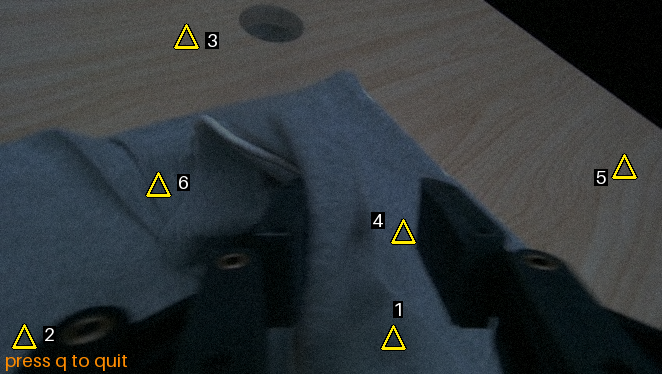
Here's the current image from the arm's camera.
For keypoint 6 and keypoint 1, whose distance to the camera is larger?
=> Keypoint 6
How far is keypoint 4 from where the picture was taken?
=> ~18.4 centimetres
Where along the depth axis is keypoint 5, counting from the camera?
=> ~26.3 centimetres
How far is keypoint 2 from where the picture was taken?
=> ~12.3 centimetres
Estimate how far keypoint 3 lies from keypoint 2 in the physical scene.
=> ~19.6 centimetres
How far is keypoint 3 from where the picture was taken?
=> ~23.6 centimetres
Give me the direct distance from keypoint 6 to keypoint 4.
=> ~12.8 centimetres
